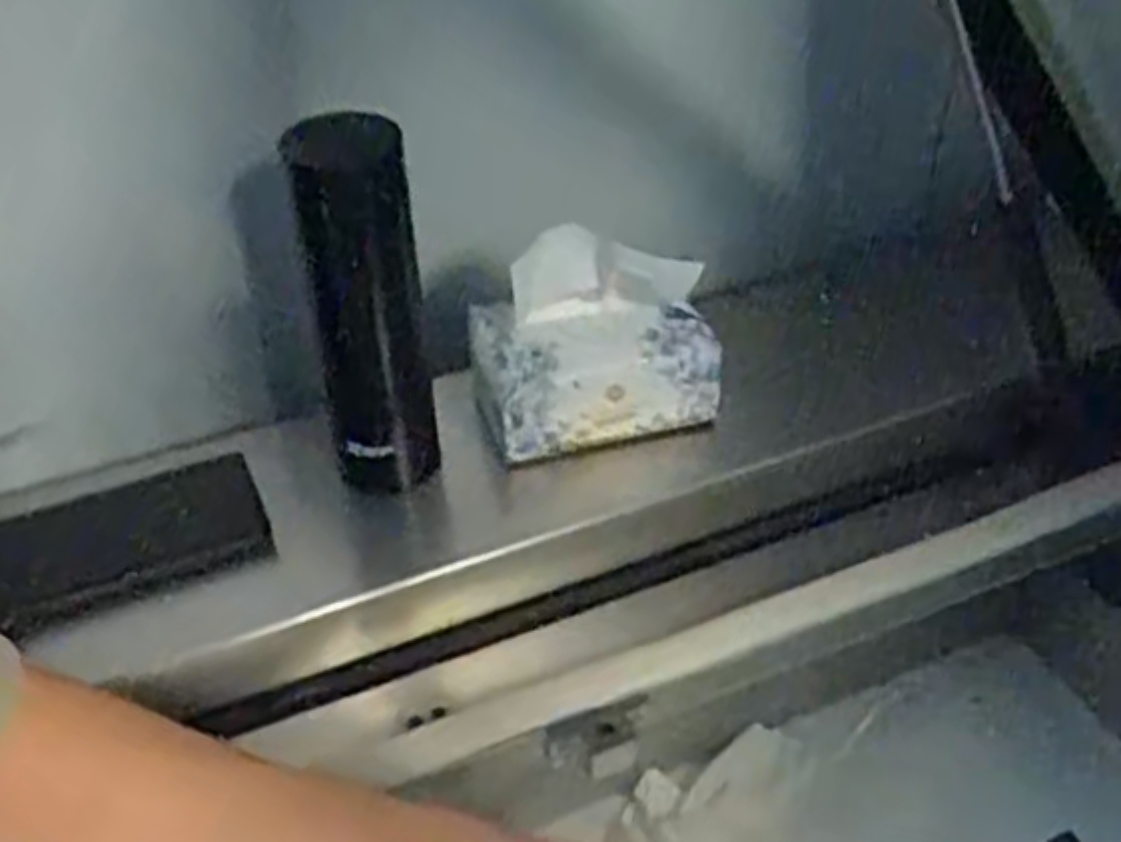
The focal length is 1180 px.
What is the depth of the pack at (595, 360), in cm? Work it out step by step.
Opposite edges: (469, 344), (721, 345)
True size ≈ 15.6 cm
Size in the image = √((721 - 469)² + (345 - 344)²) = 252 px
Distance from the camera = focal length × true size / size in the image = 1180 × 15.6 / 252 = 73.0 cm
